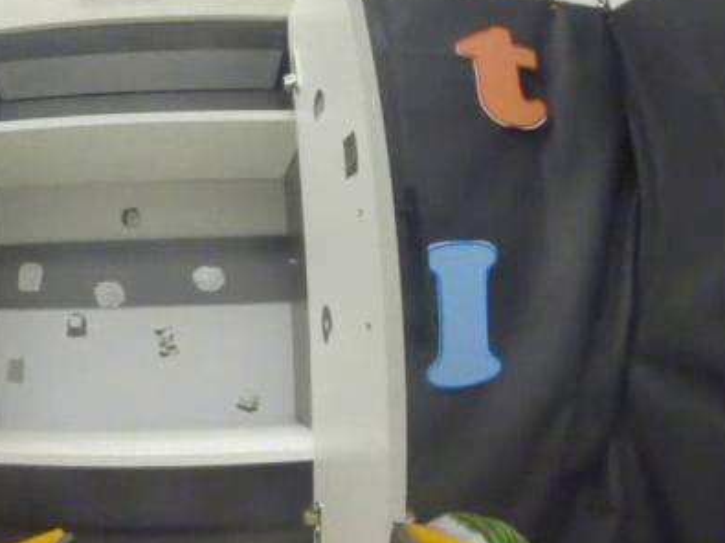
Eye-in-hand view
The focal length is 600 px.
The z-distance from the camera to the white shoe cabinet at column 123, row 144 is 735 mm.
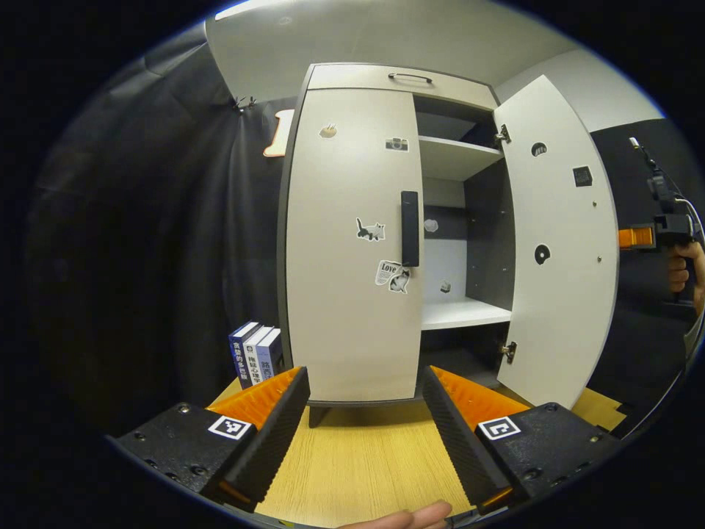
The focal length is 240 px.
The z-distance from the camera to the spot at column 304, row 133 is 383 mm.
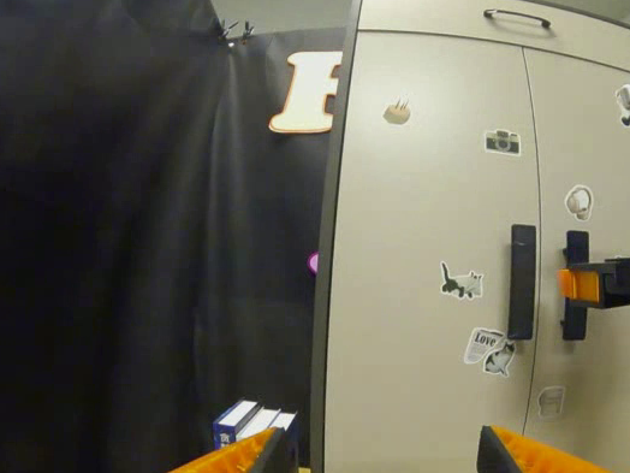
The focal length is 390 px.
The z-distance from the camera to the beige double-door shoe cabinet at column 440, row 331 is 391 mm.
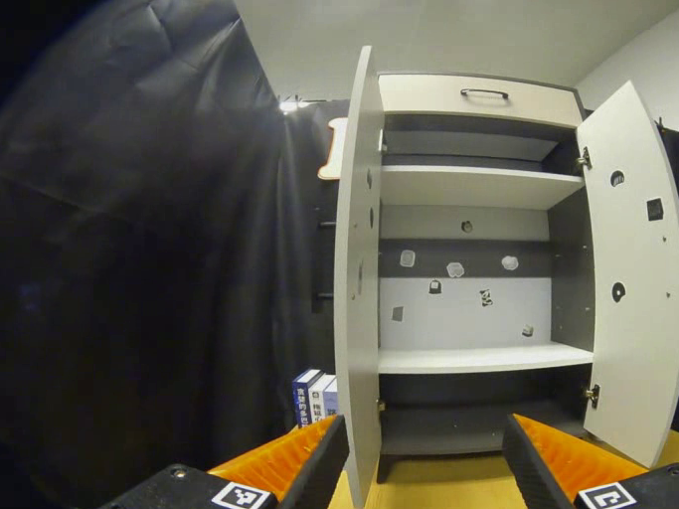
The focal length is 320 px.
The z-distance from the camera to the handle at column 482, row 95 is 582 mm.
